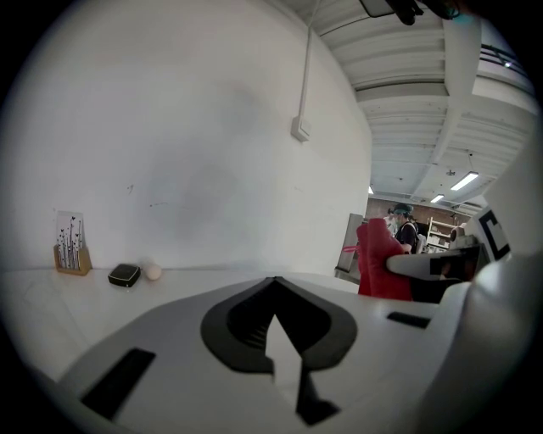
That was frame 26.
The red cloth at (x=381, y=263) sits 14 cm from the camera.
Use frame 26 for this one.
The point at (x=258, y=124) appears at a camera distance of 39 cm.
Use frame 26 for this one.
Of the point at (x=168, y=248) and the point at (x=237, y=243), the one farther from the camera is the point at (x=237, y=243).
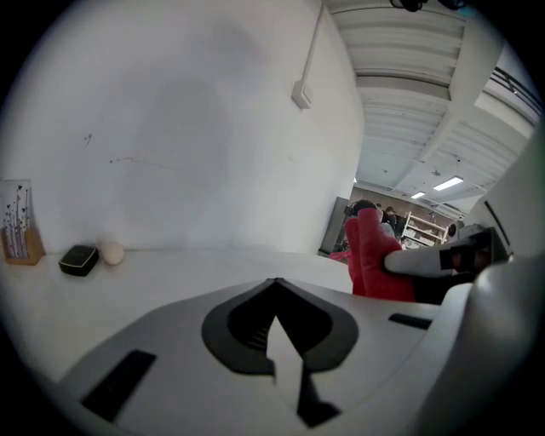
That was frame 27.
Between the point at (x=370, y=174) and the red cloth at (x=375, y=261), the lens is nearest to the red cloth at (x=375, y=261).
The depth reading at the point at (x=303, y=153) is 54 cm.
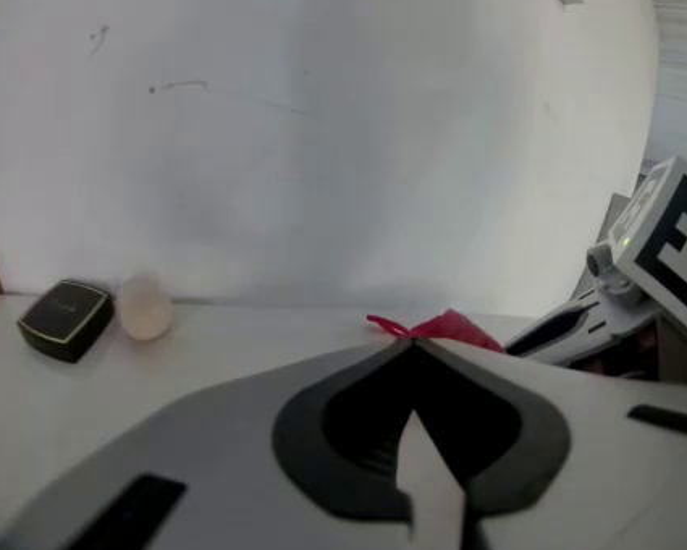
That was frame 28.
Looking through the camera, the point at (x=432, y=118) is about 21 cm away.
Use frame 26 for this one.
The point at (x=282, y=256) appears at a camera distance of 59 cm.
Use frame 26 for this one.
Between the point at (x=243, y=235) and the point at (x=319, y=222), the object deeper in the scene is the point at (x=319, y=222).
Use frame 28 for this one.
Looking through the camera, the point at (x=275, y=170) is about 20 cm away.
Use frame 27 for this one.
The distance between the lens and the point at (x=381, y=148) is 216 cm.
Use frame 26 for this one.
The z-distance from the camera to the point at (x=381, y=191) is 417 cm.
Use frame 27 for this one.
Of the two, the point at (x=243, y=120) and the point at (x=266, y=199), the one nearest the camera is the point at (x=243, y=120).
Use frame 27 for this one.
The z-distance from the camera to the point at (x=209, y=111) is 22 cm.
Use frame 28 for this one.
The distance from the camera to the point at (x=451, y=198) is 28 cm.
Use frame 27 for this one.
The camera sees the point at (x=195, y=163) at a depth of 25 cm.
